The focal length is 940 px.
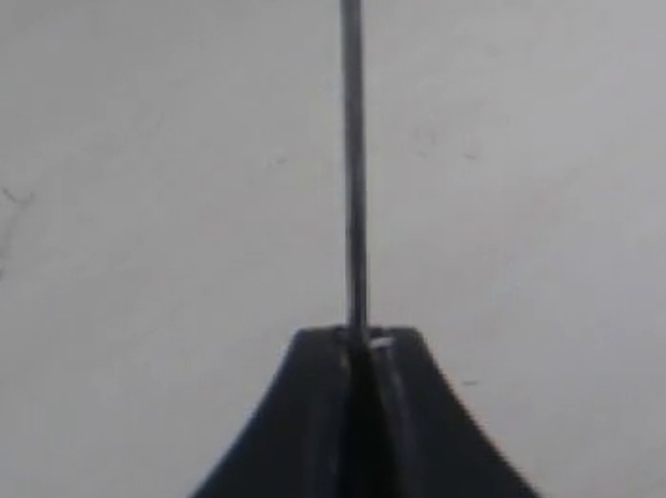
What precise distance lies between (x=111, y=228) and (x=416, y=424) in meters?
0.20

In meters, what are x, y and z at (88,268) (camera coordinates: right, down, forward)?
(-0.070, 0.005, 0.275)

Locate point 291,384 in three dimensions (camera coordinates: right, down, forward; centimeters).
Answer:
(-0.4, 1.4, 10.1)

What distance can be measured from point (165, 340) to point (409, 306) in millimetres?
71

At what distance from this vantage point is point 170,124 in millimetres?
272

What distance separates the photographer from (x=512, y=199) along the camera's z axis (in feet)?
0.89

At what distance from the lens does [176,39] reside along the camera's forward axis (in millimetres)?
270

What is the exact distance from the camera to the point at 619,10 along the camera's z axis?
268mm

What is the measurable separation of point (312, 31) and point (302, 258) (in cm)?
6.6

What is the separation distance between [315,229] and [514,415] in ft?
0.26

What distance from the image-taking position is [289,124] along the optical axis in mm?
271

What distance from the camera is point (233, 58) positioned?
270 mm

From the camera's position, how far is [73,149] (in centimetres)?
27.3

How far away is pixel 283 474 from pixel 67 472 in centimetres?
21.1

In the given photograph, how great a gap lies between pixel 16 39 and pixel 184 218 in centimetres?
7.1

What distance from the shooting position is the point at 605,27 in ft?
0.88

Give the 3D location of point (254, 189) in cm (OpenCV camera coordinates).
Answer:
(-2.3, -1.7, 27.3)

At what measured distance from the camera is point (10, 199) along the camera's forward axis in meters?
0.27
